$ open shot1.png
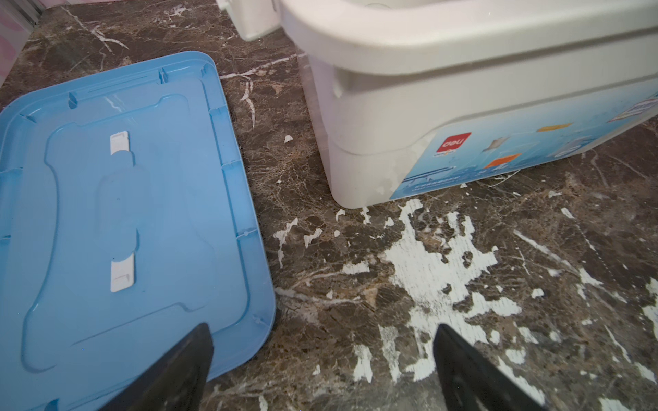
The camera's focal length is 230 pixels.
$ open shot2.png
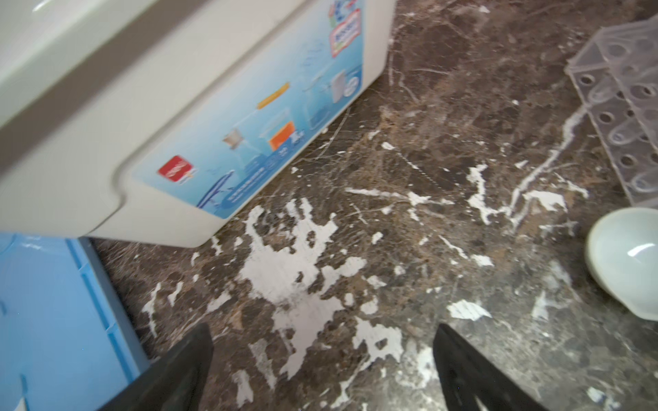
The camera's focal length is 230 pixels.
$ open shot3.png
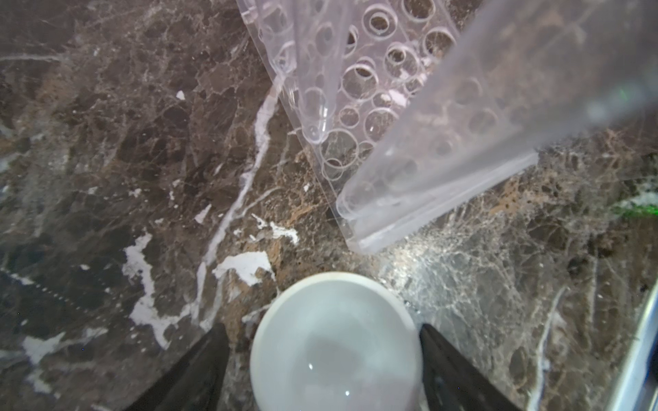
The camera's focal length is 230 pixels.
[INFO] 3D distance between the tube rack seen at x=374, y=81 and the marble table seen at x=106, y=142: 14.2 cm
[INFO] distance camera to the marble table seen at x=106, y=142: 11.7 cm
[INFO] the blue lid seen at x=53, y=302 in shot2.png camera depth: 23.9 cm
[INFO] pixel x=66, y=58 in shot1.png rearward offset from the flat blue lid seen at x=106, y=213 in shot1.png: 9.5 cm
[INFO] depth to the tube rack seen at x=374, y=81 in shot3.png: 12.5 cm
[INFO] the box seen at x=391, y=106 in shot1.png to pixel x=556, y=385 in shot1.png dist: 23.2 cm
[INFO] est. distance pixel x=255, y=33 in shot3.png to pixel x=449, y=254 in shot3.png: 15.0 cm
